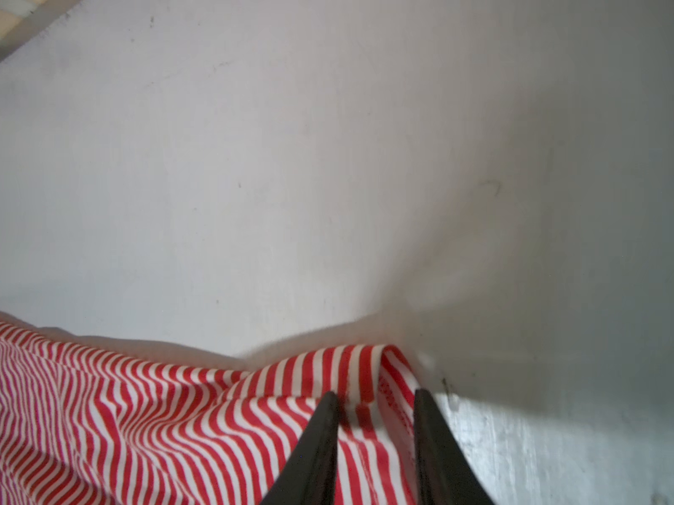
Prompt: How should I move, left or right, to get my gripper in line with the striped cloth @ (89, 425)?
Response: Left.

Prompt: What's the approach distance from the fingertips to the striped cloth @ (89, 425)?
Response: Approximately 4.6cm.

